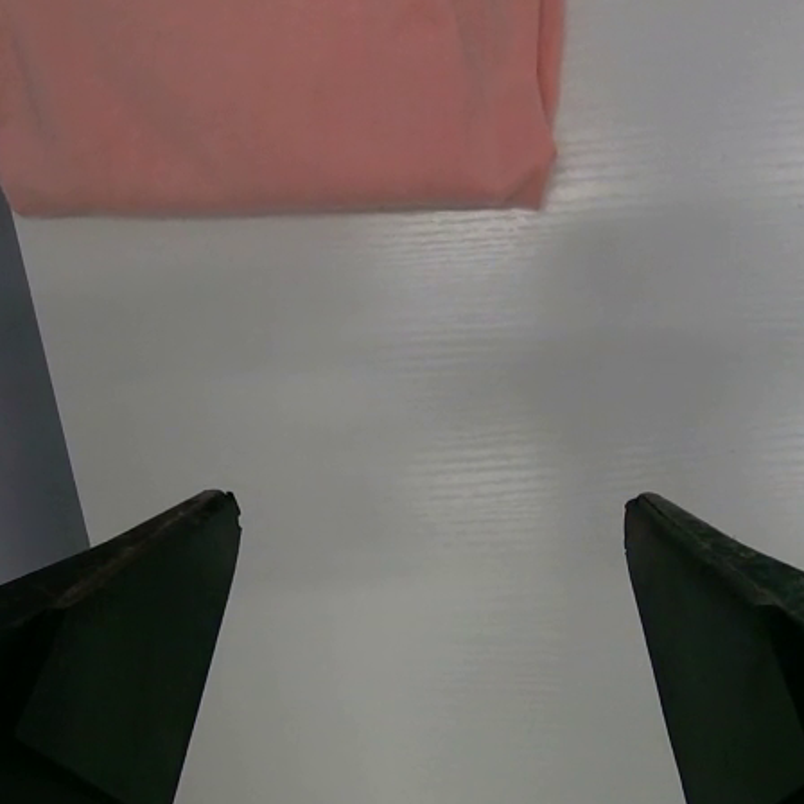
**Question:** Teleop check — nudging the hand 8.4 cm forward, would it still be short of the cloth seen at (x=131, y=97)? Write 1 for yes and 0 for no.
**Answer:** 1

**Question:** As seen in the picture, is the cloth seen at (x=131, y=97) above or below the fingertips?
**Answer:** above

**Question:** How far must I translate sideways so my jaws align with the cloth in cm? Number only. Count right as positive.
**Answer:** -10.6

